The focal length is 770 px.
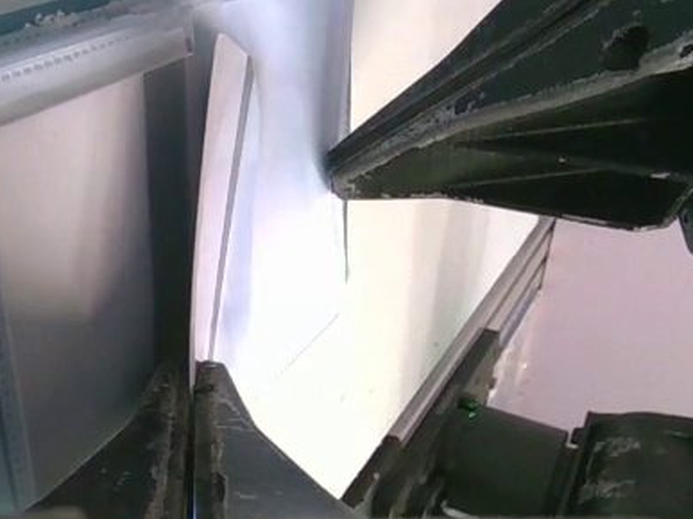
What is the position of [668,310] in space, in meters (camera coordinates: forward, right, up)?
(0.709, 0.266, -0.044)

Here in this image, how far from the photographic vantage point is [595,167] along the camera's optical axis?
187 mm

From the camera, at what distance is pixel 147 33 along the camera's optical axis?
12.0 centimetres

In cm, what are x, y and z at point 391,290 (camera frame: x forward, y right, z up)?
(32.3, 1.6, -1.3)

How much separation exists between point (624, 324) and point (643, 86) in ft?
1.927

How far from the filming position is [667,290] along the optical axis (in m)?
0.703

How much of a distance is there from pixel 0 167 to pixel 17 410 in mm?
38

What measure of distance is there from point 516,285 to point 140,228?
515 mm

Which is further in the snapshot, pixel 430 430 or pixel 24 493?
pixel 430 430

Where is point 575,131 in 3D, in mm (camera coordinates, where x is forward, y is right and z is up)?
(187, 50, 29)

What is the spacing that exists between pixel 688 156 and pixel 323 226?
0.276 ft

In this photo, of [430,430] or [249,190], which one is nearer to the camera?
[249,190]

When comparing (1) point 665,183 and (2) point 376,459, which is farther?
(2) point 376,459

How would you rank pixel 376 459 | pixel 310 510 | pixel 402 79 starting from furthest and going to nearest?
pixel 376 459 → pixel 402 79 → pixel 310 510

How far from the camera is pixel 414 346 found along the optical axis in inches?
14.86

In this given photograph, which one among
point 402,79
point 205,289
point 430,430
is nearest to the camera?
point 205,289

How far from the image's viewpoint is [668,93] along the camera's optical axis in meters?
0.178

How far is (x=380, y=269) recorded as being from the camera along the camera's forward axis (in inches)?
11.90

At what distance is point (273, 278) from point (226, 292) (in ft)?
0.088

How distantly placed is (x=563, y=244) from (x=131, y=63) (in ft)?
2.122

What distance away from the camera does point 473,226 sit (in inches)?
17.12

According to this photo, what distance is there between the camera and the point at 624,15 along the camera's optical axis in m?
0.152

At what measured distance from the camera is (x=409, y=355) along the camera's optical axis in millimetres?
372
